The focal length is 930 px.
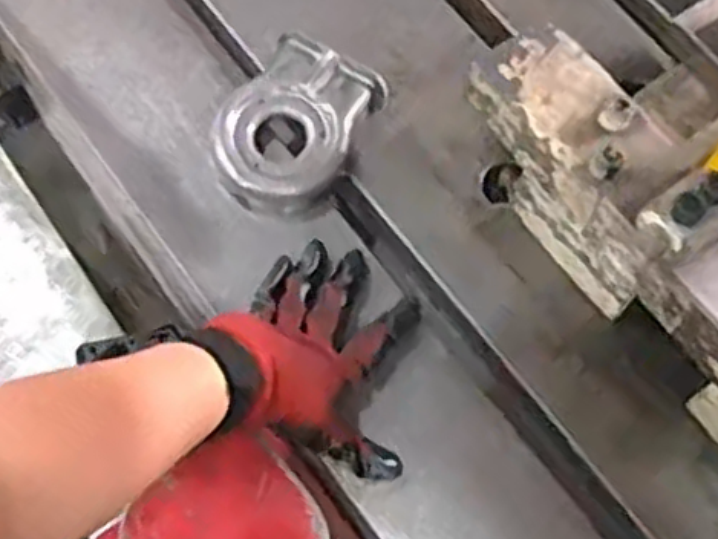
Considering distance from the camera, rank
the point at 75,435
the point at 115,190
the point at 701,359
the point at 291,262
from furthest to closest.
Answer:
the point at 115,190 > the point at 291,262 > the point at 701,359 > the point at 75,435

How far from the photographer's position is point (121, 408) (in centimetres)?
42.5

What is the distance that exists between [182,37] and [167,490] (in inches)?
14.69

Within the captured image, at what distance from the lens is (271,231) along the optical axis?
0.672 meters

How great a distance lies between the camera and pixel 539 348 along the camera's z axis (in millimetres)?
638

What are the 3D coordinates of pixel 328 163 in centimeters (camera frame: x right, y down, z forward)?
(-2.3, -7.4, 67.9)

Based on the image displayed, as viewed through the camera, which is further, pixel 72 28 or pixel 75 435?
pixel 72 28

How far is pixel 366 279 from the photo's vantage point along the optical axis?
0.650 metres

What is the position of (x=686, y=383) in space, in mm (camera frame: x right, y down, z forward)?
(213, 76, 618)

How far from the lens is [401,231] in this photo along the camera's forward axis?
679 mm

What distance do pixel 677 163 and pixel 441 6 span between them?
24.6 centimetres

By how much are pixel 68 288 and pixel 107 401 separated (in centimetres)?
67.5

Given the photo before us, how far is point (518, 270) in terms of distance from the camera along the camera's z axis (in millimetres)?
668

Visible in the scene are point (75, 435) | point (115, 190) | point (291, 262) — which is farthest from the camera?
point (115, 190)

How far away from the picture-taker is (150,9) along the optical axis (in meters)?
0.758

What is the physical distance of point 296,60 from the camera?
2.324ft

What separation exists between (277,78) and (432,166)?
5.07 inches

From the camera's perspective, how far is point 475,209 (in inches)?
27.20

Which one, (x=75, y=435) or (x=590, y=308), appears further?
(x=590, y=308)

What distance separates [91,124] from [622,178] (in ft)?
1.329

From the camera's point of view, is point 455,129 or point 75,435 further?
point 455,129

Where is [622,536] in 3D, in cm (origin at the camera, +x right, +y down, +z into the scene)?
(16.7, 17.0, 58.8)

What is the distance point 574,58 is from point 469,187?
0.372 ft
